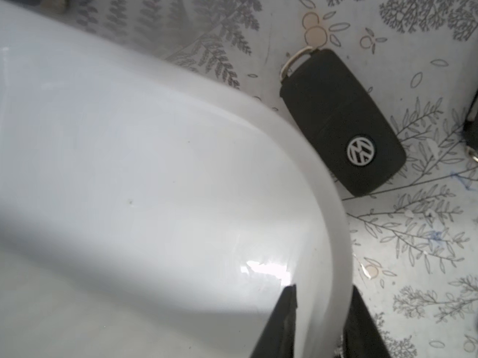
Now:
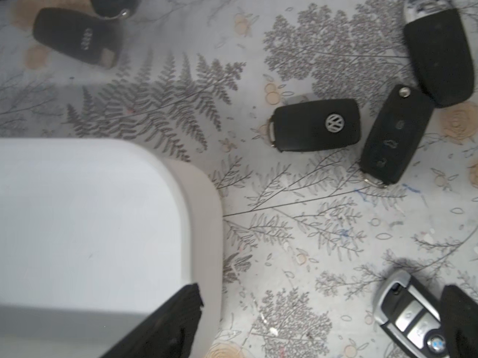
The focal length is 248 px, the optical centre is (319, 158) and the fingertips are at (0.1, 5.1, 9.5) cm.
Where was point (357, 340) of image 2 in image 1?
out of view
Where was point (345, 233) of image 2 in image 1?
[436, 236]
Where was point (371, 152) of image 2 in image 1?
out of view
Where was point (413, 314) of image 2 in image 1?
out of view
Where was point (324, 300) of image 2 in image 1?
[406, 323]
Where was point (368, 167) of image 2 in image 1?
out of view
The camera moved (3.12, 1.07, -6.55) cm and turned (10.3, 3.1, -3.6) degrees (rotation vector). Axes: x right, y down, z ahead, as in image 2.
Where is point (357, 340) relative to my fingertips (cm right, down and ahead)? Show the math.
In image 1: out of view, so can't triangulate
Depth by eye ≈ 18.4 cm
Right of the camera ≈ 2.9 cm
Down from the camera ≈ 12.7 cm
From the fingertips = (right, down, depth) - fingertips = (2.9, 12.7, 18.4) - (0.1, 5.1, 9.5) = (2.8, 7.6, 8.9) cm
Between the fingers? no
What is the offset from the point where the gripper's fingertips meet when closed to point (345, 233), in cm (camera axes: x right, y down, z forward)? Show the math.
In image 1: (436, 236)
Lens distortion: small
Corrected for the turn = (436, 236) rotated by (-10.3, -3.1, 3.6) degrees = (422, 293)
Parallax in x = 422 - 345 = 77 px
Pixels from centre = 422 - 319 = 103 px
Depth = (focal length × move right - pixels from centre × move ahead) / parallax = (248 × 3.12 - 103 × (-6.55)) / 77 = (773.76 - (-674.65)) / 77 = 1448.41 / 77 = 18.8 cm
Right of the camera ≈ 2.0 cm
Down from the camera ≈ 5.3 cm
From the fingertips = (right, down, depth) - fingertips = (2.0, 5.3, 18.8) - (0.1, 5.1, 9.5) = (1.9, 0.2, 9.3) cm
Between the fingers? no
